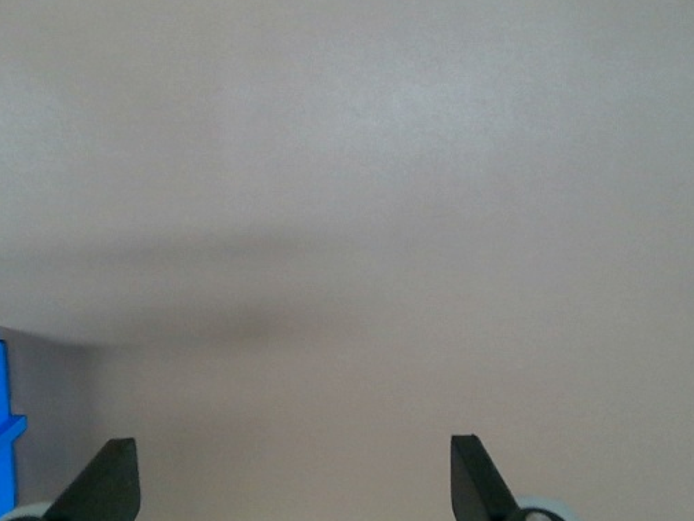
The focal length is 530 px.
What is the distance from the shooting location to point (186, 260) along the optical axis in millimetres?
631

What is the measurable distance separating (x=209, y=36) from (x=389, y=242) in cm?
31.1

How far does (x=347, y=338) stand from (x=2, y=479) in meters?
0.451

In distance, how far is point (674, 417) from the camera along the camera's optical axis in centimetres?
68.4

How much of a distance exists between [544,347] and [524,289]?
0.079 meters

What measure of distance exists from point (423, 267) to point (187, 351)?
30.7cm

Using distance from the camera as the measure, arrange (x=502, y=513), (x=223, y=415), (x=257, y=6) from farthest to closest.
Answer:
(x=223, y=415)
(x=257, y=6)
(x=502, y=513)

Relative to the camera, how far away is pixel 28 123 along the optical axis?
0.596 metres

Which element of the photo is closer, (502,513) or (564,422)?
(502,513)

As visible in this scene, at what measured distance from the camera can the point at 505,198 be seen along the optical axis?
627 mm

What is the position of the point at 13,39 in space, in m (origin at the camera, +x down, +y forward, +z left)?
(-0.249, 0.578, 0.376)

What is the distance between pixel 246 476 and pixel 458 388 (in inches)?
11.58

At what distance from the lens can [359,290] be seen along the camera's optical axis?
2.110ft

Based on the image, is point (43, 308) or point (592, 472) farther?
point (592, 472)

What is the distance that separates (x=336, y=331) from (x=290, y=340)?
0.057 m

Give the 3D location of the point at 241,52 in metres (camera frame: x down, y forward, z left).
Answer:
(-0.233, 0.588, 0.119)

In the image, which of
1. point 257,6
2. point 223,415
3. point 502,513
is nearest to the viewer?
point 502,513

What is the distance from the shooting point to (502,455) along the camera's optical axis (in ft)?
2.259

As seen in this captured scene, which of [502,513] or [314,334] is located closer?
[502,513]

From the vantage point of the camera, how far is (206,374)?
0.659 m

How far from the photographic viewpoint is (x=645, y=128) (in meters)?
0.616

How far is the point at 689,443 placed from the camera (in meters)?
0.692

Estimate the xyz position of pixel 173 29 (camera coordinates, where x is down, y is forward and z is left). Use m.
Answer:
(-0.258, 0.581, 0.194)
